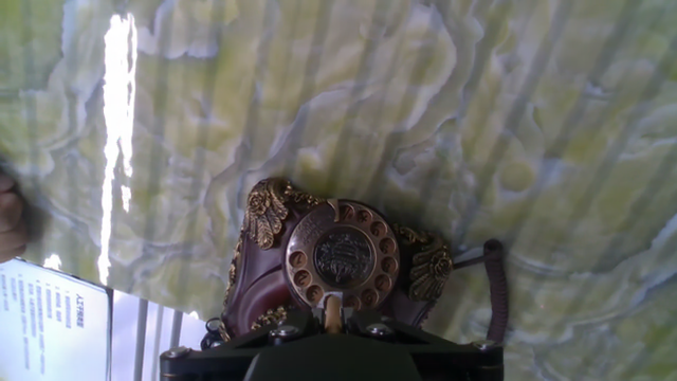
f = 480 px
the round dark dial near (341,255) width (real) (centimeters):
4
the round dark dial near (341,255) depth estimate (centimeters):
34
